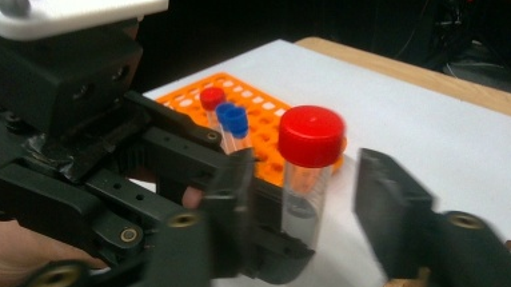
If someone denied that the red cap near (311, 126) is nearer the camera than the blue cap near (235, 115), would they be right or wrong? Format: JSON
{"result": "wrong"}
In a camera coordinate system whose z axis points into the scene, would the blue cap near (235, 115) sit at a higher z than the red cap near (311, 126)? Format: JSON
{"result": "yes"}
